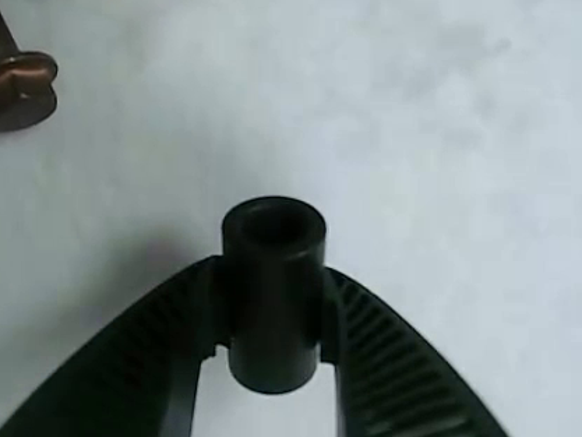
The sleeve at <274, 320> and pixel <511, 172> sit about 7.2 centimetres from each other.
Taking depth into account, pixel <489, 391> and pixel <159, 367> are 8.5 centimetres apart.
Measured point to point, pixel <268, 131> and pixel <32, 309> are 6.5 centimetres apart.
The camera sees the sleeve at <274, 320> at a depth of 12.0 centimetres.
The estimated depth of pixel <511, 172> from the camera is 15.2 centimetres.
The picture puts pixel <289, 178> at a depth of 14.6 centimetres.
